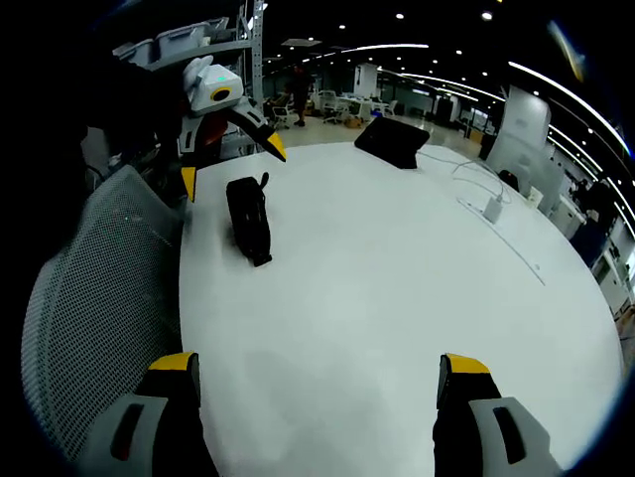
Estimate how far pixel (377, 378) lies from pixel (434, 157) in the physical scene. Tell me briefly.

Looks like 0.750 m.

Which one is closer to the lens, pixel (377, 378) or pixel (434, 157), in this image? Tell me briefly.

Pixel (377, 378), I think.

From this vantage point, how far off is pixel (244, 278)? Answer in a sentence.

It's roughly 0.240 m from the lens.

